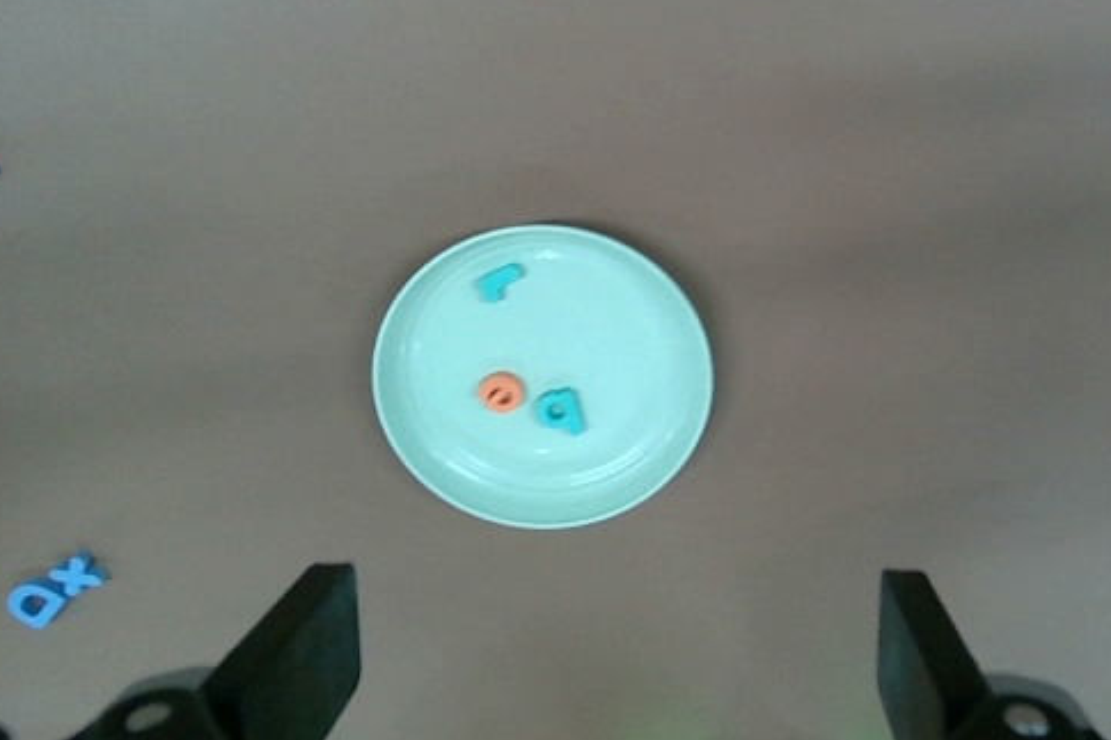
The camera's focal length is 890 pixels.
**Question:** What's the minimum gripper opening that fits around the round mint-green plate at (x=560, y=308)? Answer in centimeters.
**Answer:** 20 cm

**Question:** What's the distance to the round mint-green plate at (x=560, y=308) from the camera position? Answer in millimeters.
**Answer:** 529 mm

